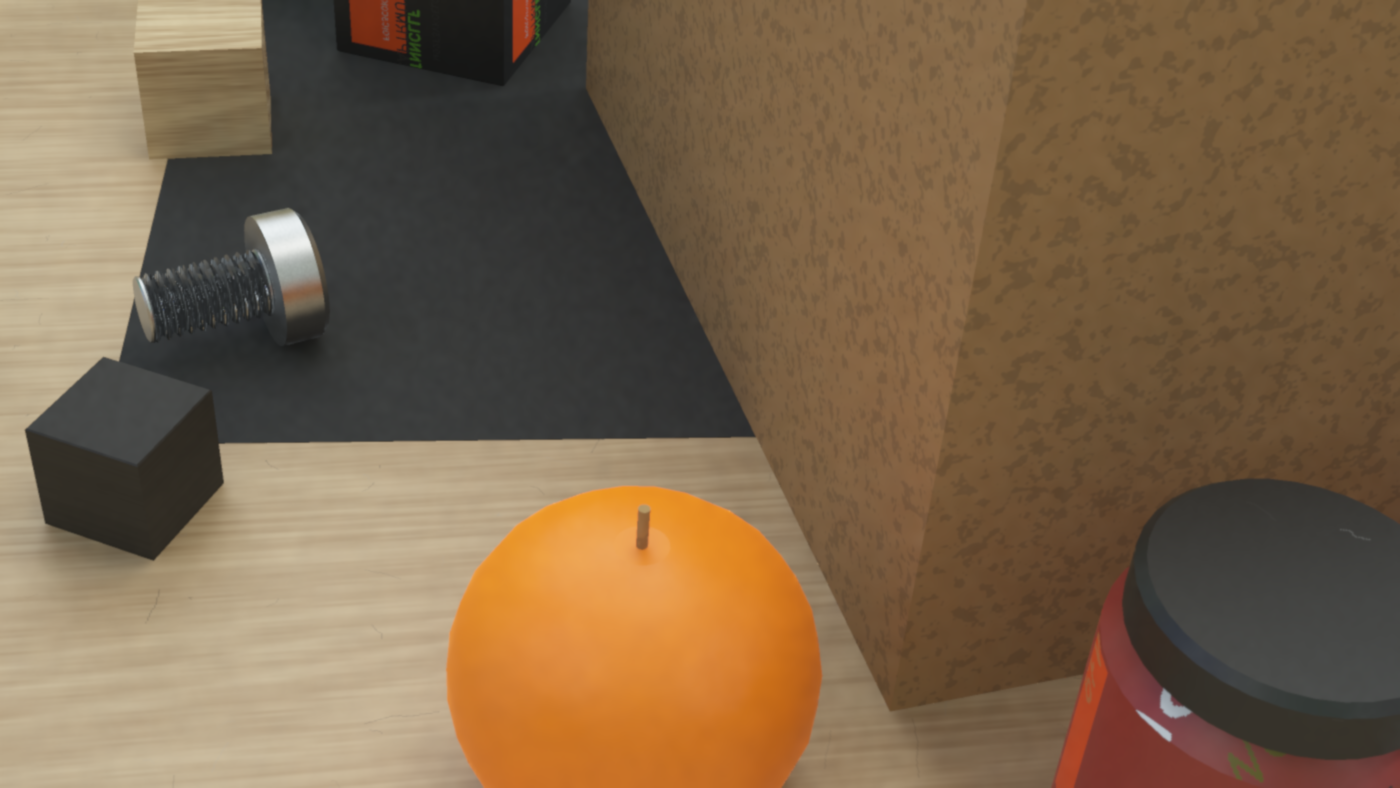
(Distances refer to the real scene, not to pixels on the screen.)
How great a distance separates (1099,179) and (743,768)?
13.5 cm

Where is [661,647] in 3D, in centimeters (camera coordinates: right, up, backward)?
(-0.8, -5.0, -36.1)

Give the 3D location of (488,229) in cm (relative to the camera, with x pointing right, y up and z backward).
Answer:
(-6.7, 5.2, -58.9)

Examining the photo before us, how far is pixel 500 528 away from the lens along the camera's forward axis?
1.585ft

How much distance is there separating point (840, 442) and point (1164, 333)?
0.303 ft

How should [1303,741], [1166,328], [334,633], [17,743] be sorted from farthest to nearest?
1. [334,633]
2. [17,743]
3. [1166,328]
4. [1303,741]

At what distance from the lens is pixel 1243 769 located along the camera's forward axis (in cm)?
33.2

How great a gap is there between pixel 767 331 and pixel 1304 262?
6.04 inches

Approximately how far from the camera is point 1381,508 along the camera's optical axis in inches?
17.66

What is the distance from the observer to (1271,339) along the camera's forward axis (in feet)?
1.31

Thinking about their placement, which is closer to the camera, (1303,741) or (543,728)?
(1303,741)

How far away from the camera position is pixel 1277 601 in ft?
1.11

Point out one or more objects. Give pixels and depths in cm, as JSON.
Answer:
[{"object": "cube", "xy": [203, 78], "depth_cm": 59.3}, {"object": "bolt", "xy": [244, 286], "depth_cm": 51.8}]

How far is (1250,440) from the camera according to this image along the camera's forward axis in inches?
16.46

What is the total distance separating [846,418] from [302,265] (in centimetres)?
16.7

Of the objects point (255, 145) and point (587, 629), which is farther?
point (255, 145)

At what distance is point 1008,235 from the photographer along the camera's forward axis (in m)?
0.36

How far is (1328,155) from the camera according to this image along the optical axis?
1.211ft
